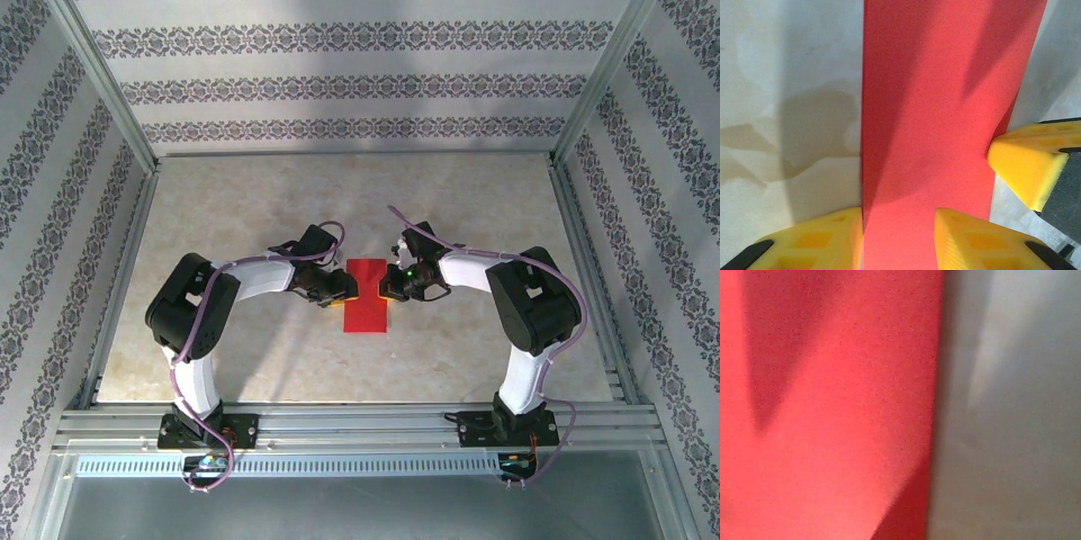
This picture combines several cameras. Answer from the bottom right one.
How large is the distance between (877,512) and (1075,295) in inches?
2.01

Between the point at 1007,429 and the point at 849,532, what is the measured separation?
4.2cm

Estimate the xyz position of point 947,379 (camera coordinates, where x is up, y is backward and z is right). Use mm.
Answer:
(4, -68, 7)

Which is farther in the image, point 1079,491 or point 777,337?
point 777,337

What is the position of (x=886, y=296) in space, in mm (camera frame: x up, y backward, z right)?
(18, -70, -3)

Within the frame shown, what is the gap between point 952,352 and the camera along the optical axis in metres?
0.067

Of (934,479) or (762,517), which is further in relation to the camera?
(762,517)

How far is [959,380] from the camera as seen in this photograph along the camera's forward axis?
6.7cm

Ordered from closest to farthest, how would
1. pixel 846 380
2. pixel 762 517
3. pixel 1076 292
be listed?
pixel 1076 292 < pixel 846 380 < pixel 762 517

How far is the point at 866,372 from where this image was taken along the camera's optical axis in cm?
7.5

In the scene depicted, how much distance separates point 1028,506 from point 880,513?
2.9 centimetres

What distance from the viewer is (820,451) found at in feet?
0.280

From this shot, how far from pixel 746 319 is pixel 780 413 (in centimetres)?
2.2

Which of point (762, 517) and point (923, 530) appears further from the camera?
point (762, 517)

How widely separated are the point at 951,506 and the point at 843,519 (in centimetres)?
2.6

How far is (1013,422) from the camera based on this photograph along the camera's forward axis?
0.211 feet

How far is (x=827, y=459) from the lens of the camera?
85 millimetres

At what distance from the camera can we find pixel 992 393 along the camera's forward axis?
65 mm

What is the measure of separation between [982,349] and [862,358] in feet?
0.072

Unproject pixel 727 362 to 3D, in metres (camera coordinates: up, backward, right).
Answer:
(0.010, -0.094, -0.041)

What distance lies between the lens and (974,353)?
0.214 feet

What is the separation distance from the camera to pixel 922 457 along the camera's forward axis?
2.89 inches

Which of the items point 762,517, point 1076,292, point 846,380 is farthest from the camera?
point 762,517
